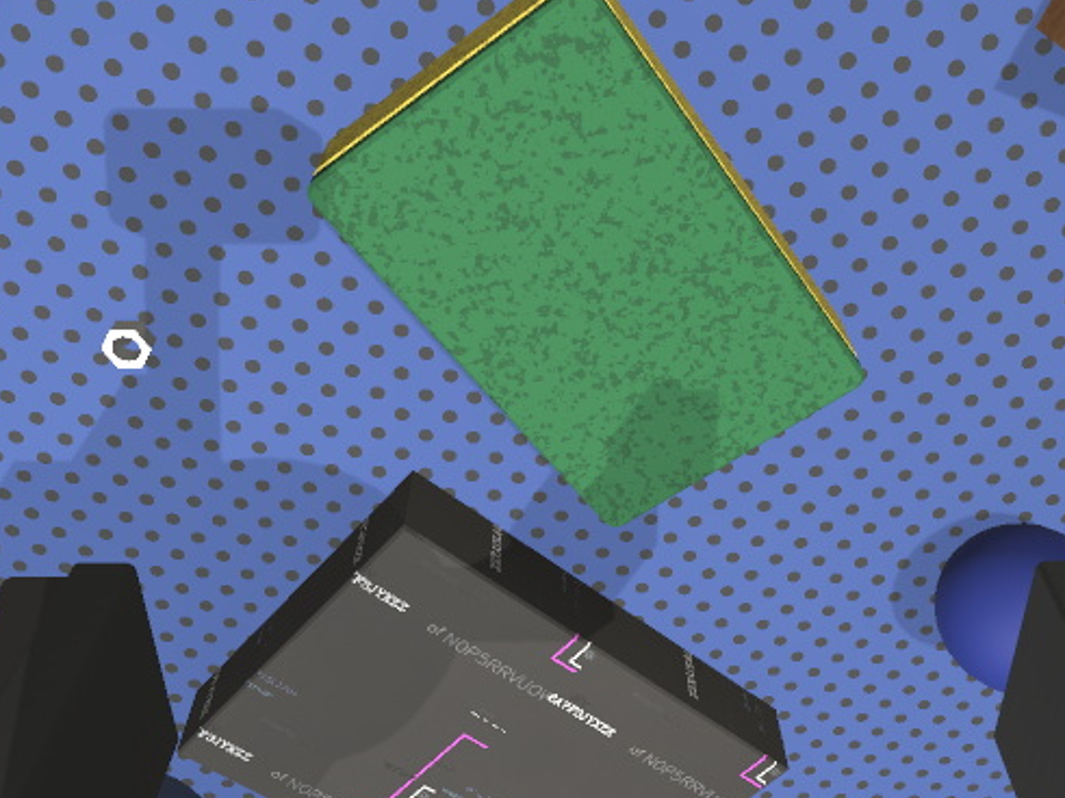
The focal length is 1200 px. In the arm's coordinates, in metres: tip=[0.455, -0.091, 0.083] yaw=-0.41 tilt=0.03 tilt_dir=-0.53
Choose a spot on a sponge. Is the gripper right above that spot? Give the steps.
Sponge: pixel (586, 250)
Spot straight below the gripper: (568, 211)
Error right in the picture ≈ 0.004 m
Error up in the picture ≈ -0.008 m
Picture right, in the arm's axes = (cos(yaw), sin(yaw)) = (cos(-0.41), sin(-0.41)) = (0.917, -0.399)
Picture up, in the arm's axes = (-sin(yaw), cos(yaw)) = (0.399, 0.917)
Move = error right · picture right + error up · picture up = 0.004 · (0.917, -0.399) + (-0.008) · (0.399, 0.917) = (0.000, -0.009) m
Goal = tip + move = (0.455, -0.091) + (0.000, -0.009) = (0.455, -0.100) m
Distance to move = √(0.000² + (-0.009)²) = 0.009 m
Lined up (within 0.02 m)? 0.009 < 0.02, so yes
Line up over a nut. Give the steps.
Nut: pixel (126, 354)
Spot straight below the gripper: (568, 211)
Error right in the picture ≈ -0.102 m
Error up in the picture ≈ -0.044 m
Picture right, in the arm's axes = (cos(yaw), sin(yaw)) = (cos(-0.41), sin(-0.41)) = (0.917, -0.399)
Picture up, in the arm's axes = (-sin(yaw), cos(yaw)) = (0.399, 0.917)
Move = error right · picture right + error up · picture up = -0.102 · (0.917, -0.399) + (-0.044) · (0.399, 0.917) = (-0.111, 0.000) m
Goal = tip + move = (0.455, -0.091) + (-0.111, 0.000) = (0.344, -0.091) m
Distance to move = √((-0.111)² + 0.000²) = 0.111 m
Lined up to begin with (within 0.02 m)? 0.111 ≥ 0.02, so no
